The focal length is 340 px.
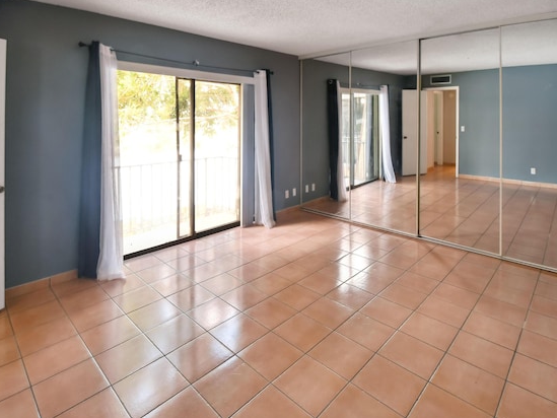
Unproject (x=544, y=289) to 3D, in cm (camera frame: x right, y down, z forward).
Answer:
(233, 71, 293)

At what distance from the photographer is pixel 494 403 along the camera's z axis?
5.60ft

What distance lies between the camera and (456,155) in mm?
4528

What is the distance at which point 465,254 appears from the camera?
3755 mm

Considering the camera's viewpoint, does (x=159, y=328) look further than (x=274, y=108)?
No

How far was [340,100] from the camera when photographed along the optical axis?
5501 mm

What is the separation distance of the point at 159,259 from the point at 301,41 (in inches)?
129

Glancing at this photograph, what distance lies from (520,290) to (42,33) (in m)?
4.68

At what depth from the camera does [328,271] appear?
339 cm

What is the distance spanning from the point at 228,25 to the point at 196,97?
92 cm

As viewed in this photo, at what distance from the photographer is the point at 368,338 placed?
2276mm

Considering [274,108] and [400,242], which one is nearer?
[400,242]

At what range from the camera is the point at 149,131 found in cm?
384

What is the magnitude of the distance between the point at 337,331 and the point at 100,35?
3.40 meters

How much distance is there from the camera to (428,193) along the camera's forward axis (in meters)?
4.59

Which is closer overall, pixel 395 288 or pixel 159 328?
pixel 159 328

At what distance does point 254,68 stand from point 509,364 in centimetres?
433

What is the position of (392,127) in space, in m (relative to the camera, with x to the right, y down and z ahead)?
(1.81, -1.29, 5.34)

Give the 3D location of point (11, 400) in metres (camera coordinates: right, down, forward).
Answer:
(-1.40, 1.01, 1.78)

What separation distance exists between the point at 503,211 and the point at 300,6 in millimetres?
3097

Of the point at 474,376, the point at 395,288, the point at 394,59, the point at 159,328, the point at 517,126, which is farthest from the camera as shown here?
the point at 394,59

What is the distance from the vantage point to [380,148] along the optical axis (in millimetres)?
5441

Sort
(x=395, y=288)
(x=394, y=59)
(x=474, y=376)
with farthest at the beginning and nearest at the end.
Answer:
(x=394, y=59), (x=395, y=288), (x=474, y=376)
